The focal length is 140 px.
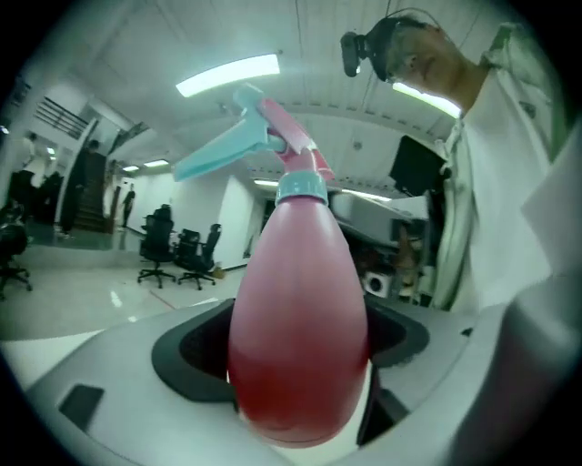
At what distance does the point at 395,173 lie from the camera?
3.533ft

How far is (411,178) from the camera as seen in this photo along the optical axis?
3.224 feet

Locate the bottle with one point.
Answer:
(296, 337)

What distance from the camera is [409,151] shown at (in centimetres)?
91.0
